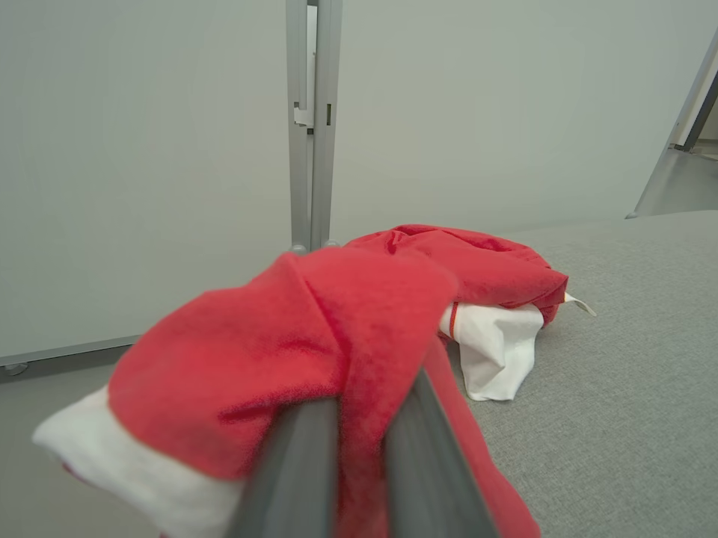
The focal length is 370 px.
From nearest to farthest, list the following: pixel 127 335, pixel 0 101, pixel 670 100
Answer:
pixel 0 101 < pixel 127 335 < pixel 670 100

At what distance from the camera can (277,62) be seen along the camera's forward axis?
1.770 feet

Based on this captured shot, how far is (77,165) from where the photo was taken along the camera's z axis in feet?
1.639

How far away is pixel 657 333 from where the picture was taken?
0.351 meters

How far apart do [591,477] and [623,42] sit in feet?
2.894

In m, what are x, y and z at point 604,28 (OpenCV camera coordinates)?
(0.481, -0.471, 0.704)

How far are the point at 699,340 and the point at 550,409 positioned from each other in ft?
0.697

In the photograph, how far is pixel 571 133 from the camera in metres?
0.815

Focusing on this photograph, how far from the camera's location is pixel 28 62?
1.378ft

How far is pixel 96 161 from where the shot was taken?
1.664 feet

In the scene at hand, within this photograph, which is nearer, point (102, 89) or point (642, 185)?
point (102, 89)

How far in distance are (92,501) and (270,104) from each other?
0.624 m

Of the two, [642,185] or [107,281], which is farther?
[642,185]

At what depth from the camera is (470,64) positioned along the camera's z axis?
0.646 metres

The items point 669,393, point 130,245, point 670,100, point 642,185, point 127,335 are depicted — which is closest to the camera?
point 669,393

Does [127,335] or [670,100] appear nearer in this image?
[127,335]

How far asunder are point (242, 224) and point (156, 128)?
20.0cm

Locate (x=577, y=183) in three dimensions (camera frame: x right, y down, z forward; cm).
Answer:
(53.7, -21.0, 90.7)

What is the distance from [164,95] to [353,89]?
287mm

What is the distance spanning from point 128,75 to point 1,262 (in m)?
0.346

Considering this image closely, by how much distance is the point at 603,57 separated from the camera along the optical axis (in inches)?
29.09

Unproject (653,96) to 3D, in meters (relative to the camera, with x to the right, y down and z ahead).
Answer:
(0.689, -0.404, 0.847)

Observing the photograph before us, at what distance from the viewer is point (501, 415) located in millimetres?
250
